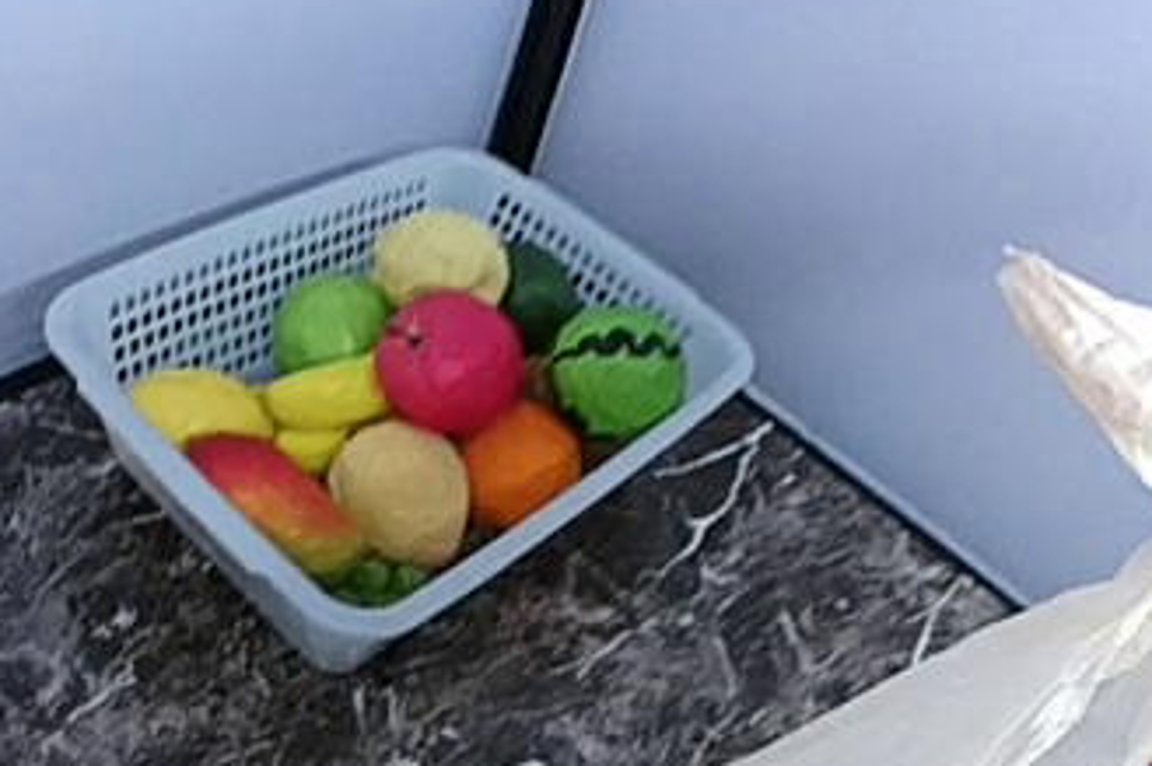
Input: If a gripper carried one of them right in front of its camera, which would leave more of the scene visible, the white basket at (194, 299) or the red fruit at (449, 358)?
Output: The red fruit
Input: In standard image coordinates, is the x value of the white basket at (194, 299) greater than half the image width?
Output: No
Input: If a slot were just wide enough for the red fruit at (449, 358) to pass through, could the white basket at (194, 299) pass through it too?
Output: No
